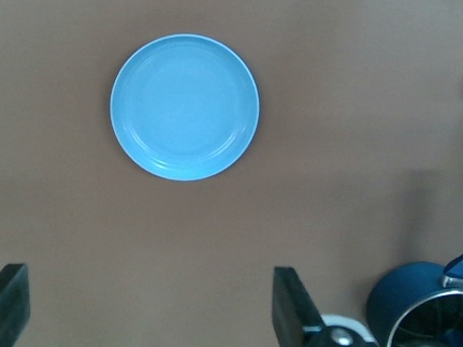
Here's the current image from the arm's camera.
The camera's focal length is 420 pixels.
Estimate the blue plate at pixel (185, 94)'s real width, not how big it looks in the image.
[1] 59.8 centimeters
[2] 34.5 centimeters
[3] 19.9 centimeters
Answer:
3
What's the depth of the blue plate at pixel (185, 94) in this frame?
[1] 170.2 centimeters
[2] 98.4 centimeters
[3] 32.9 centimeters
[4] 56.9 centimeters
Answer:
4
